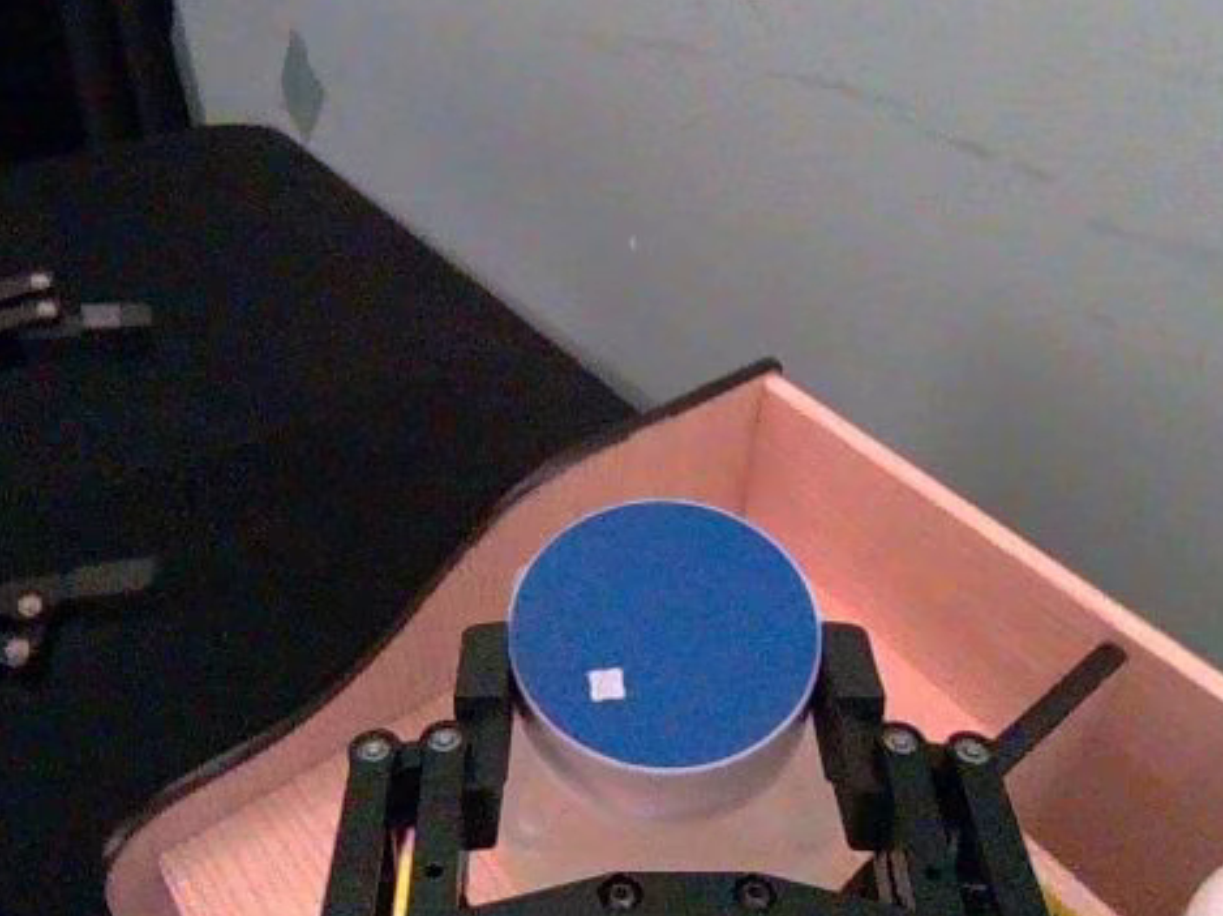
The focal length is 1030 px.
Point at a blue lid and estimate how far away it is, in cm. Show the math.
Location: (661, 625)
Endpoints: (509, 635), (820, 635)
Size in the image = 820 - 509 = 311 px
Real size ≈ 4.5 cm
Depth = focal length · real size / size in the image = 1030 · 4.5 / 311 = 14.9 cm
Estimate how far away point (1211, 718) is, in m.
0.200
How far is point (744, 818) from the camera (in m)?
0.145
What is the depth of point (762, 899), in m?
0.103
